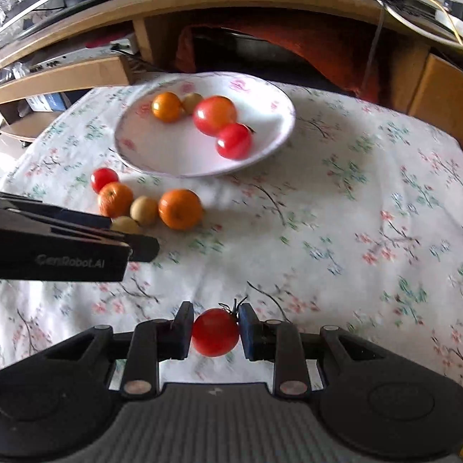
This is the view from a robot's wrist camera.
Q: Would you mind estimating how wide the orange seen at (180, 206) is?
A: About 1.4 in
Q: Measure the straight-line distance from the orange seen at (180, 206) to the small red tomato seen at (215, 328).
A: About 4.1 in
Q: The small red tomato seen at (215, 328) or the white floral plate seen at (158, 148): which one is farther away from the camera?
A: The white floral plate
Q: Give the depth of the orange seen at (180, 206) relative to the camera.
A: About 7.8 in
